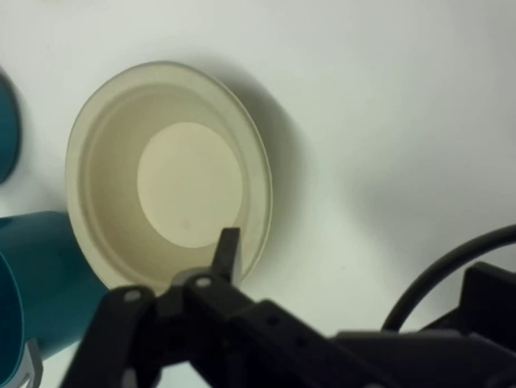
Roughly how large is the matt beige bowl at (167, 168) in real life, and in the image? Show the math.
Real span ≈ 13.5 cm
Edges: (144, 64), (184, 269)
Span in the image = √((184 − 144)² + (269 − 64)²) = 209 px
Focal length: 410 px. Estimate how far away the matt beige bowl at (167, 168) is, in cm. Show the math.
Depth = focal length × real span / span in the image = 410 × 13.5 / 209 = 26.5 cm
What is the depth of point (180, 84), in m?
0.24
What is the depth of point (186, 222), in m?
0.29
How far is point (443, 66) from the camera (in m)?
0.22
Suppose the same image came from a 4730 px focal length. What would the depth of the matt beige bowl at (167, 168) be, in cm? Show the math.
Depth = focal length × real span / span in the image = 4730 × 13.5 / 209 = 305.5 cm
